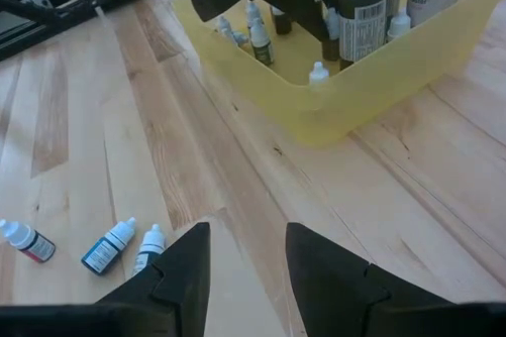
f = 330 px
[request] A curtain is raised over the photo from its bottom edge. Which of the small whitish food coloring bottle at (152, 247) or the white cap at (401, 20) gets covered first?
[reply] the small whitish food coloring bottle
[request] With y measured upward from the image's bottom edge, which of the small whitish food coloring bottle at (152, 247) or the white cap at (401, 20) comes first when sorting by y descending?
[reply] the white cap
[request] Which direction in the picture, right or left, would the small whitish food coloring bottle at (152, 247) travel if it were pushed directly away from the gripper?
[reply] left
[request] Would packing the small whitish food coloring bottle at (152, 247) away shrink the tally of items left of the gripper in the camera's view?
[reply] yes
